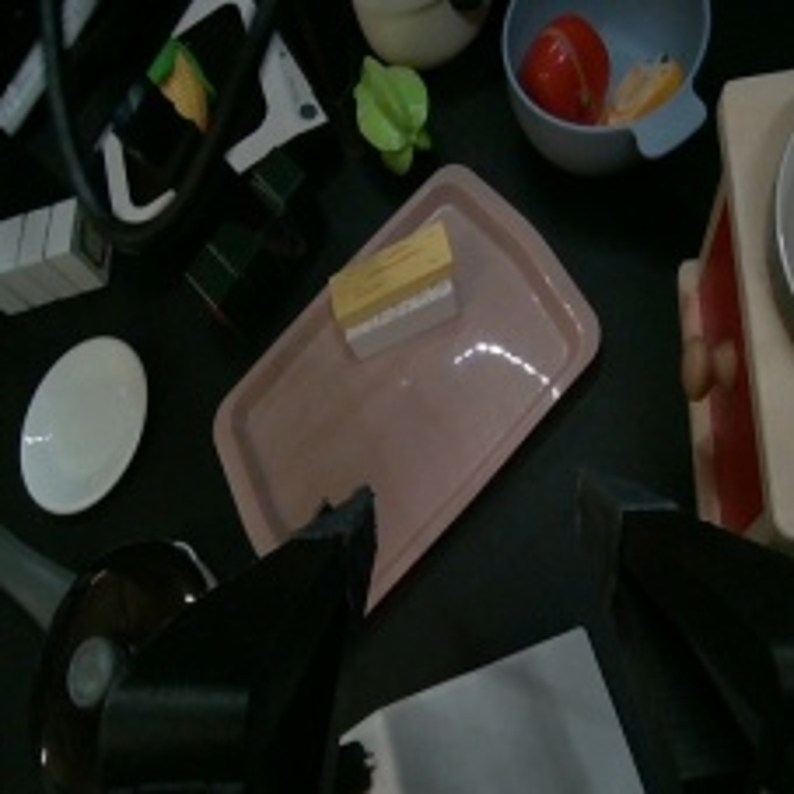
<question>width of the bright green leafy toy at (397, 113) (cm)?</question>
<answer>4.8 cm wide.</answer>
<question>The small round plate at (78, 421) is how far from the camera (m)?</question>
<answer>0.383 m or so.</answer>
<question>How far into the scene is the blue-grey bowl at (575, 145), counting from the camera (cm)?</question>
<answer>Roughly 31.1 cm from the viewpoint.</answer>
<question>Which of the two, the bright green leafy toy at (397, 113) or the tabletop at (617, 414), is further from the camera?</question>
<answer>It's the bright green leafy toy.</answer>
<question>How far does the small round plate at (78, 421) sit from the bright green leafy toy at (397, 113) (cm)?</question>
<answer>approx 27.3 cm</answer>
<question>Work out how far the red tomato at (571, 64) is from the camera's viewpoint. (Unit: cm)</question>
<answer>Depth: 32.0 cm.</answer>
